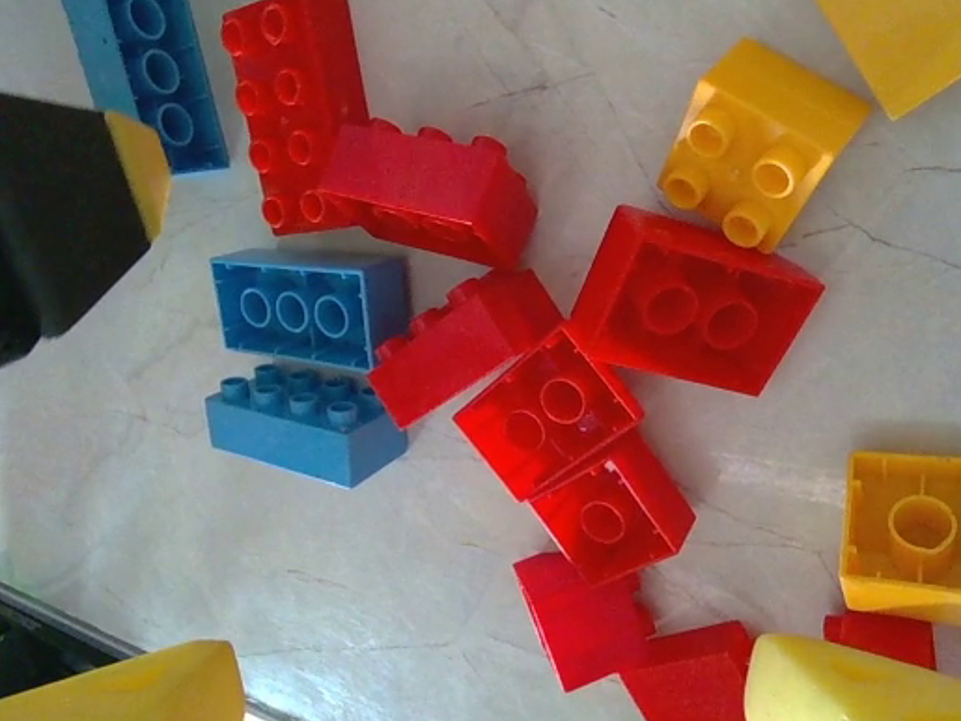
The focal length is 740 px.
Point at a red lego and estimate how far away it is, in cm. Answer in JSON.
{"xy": [678, 303], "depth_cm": 16.9}
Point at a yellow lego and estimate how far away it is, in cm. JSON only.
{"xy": [769, 126], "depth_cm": 14.6}
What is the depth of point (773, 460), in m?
0.194
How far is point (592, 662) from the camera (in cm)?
21.9
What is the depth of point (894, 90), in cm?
14.0
